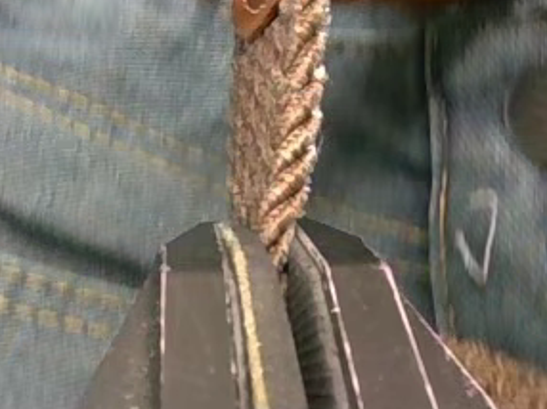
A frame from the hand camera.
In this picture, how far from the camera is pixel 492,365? approx. 12.1 centimeters
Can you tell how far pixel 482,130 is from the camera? approx. 13.6 centimeters
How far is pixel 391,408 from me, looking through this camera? approx. 6.2 centimeters
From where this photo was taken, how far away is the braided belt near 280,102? approx. 8.8 centimeters
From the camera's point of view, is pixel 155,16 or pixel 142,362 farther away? pixel 155,16
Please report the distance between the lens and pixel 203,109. approx. 15.2 centimeters
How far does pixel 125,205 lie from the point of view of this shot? approx. 14.2 centimeters
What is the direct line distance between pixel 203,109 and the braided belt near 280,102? approx. 6.6 centimeters
